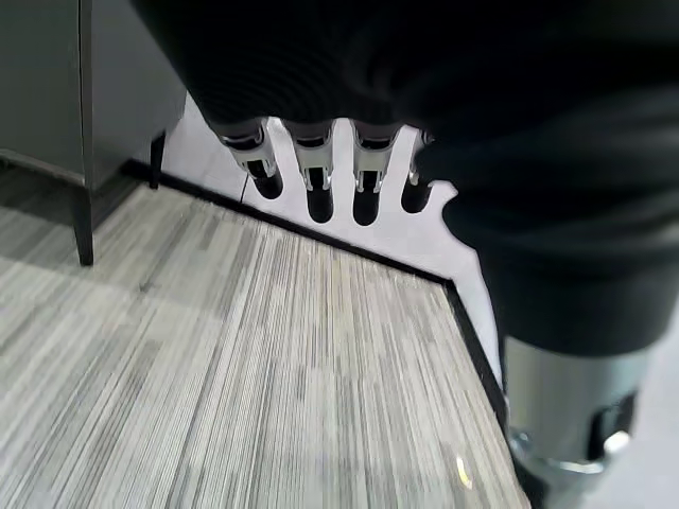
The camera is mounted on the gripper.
Q: farther from camera: the surface at (280, 455) or the surface at (297, 129)?
a: the surface at (297, 129)
b: the surface at (280, 455)
A: b: the surface at (280, 455)
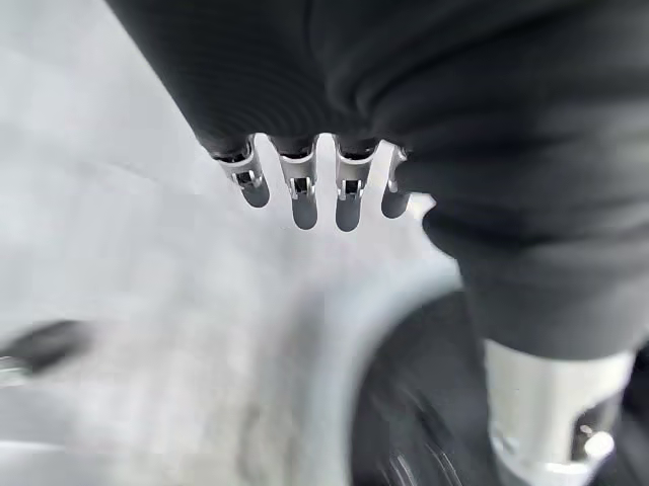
Q: farther from camera: the surface at (489, 107) or the surface at (68, 138)?
a: the surface at (68, 138)
b: the surface at (489, 107)
A: a: the surface at (68, 138)
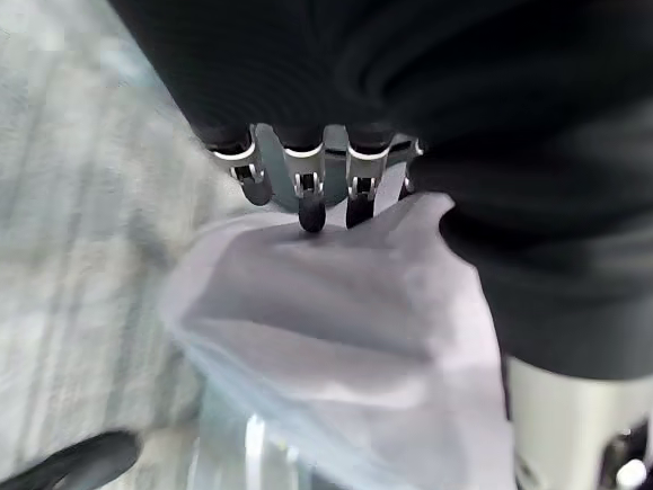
Q: farther from camera: the surface at (25, 463) or the surface at (403, 308)?
a: the surface at (25, 463)
b: the surface at (403, 308)
A: a: the surface at (25, 463)
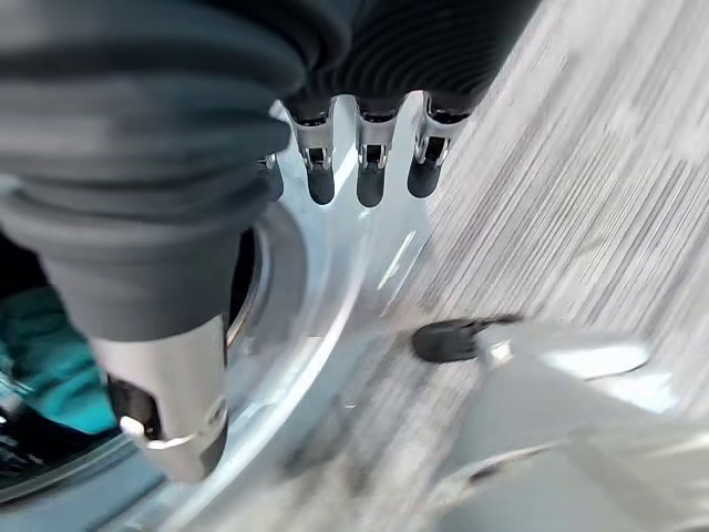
Q: farther from camera: the surface at (396, 367) or the surface at (109, 360)?
a: the surface at (109, 360)
b: the surface at (396, 367)
A: b: the surface at (396, 367)
